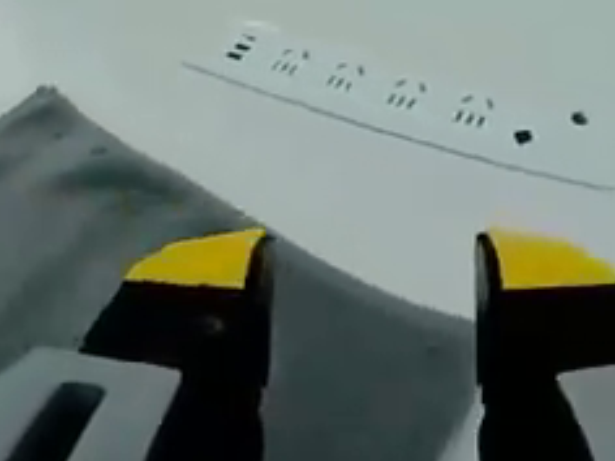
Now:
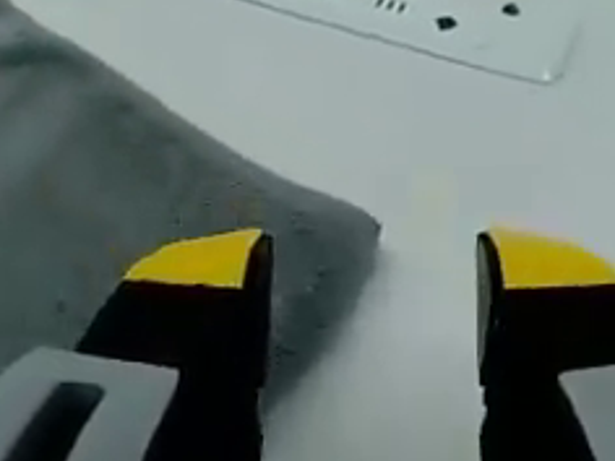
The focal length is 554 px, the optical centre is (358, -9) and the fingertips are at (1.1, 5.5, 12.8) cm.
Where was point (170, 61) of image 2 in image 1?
[258, 180]
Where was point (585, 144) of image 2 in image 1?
out of view
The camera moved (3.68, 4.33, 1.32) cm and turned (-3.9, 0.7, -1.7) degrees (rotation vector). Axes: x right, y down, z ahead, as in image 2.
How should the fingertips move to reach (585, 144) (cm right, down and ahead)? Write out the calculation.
Match in image 1: out of view, so can't triangulate
Depth ≈ 19.9 cm
Right of the camera ≈ 8.9 cm
Down from the camera ≈ 6.0 cm
From the fingertips = (right, down, depth) - fingertips = (8.9, 6.0, 19.9) - (1.1, 5.5, 12.8) = (7.8, 0.5, 7.1) cm
Between the fingers? no
